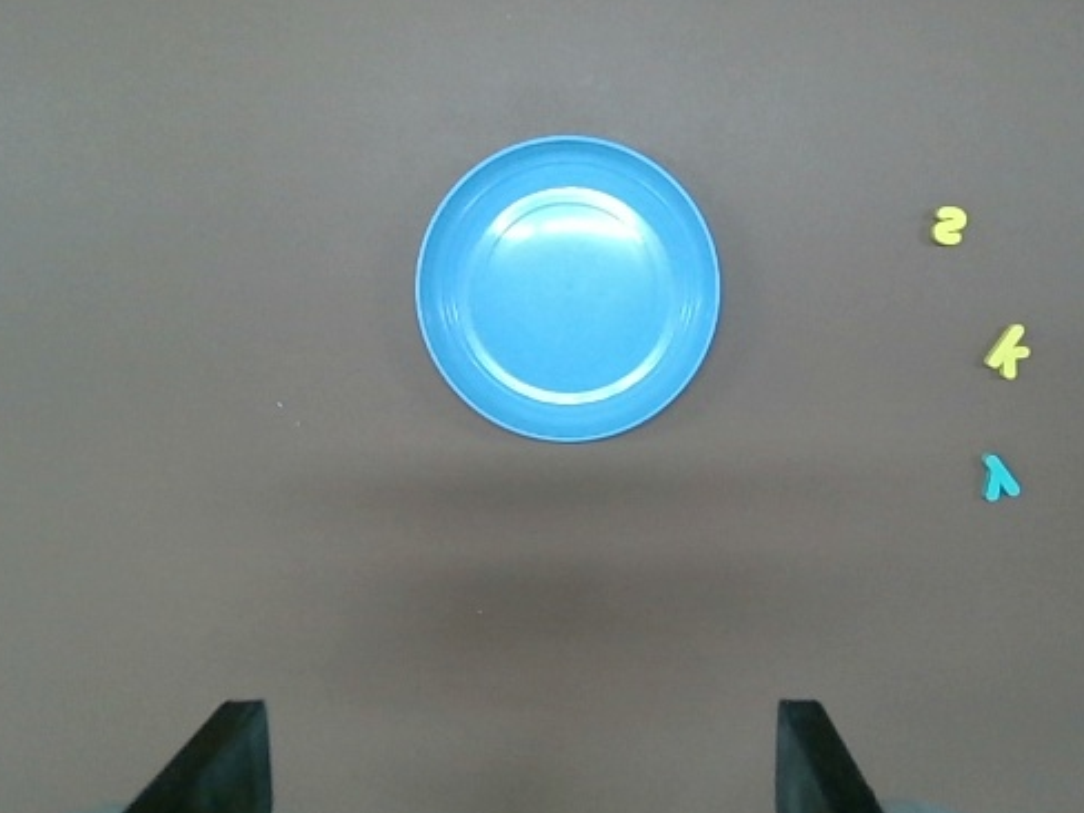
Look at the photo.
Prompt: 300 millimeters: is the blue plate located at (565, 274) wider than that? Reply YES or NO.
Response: NO

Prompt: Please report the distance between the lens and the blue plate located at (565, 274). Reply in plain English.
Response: Roughly 573 millimeters from the viewpoint.

